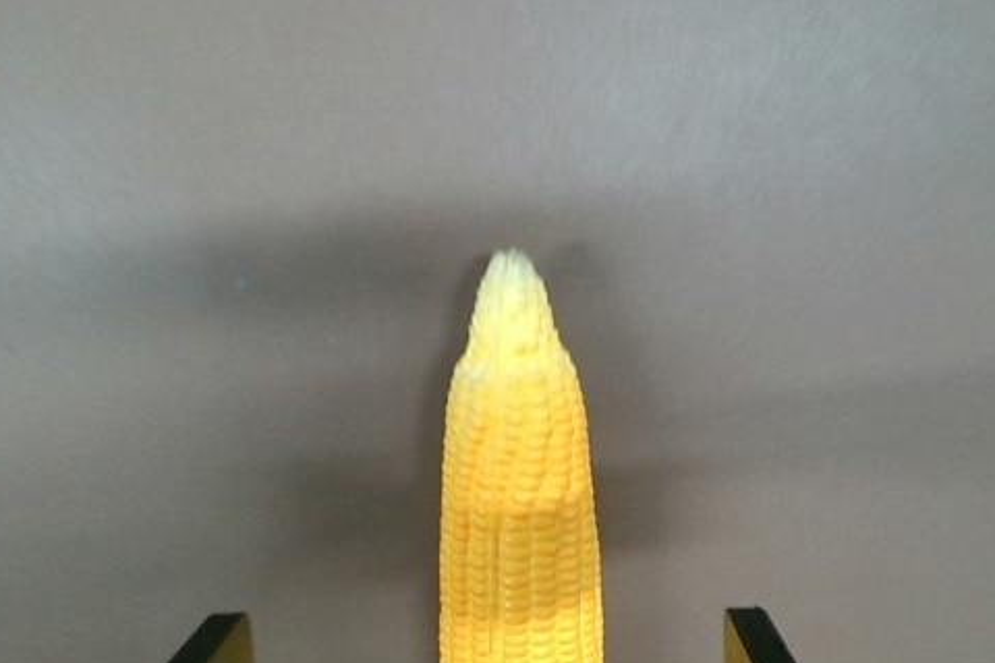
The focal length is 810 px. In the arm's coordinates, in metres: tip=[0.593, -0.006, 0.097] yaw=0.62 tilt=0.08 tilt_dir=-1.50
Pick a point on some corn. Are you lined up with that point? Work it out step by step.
Corn: pixel (519, 562)
Going straight down, the gripper lands at: (510, 515)
Error right in the image ≈ 0.002 m
Error up in the image ≈ -0.014 m
Image right, in the arm's axes = (cos(yaw), sin(yaw)) = (cos(0.62), sin(0.62)) = (0.814, 0.581)
Image up, in the arm's axes = (-sin(yaw), cos(yaw)) = (-0.581, 0.814)
Move = error right × image right + error up × image up = 0.002 × (0.814, 0.581) + (-0.014) × (-0.581, 0.814) = (0.010, -0.010) m
New position = tip + move = (0.593, -0.006) + (0.010, -0.010) = (0.603, -0.016) m
Distance to move = √(0.010² + (-0.010)²) = 0.014 m
Lined up (within 0.02 m)? 0.014 < 0.02, so yes
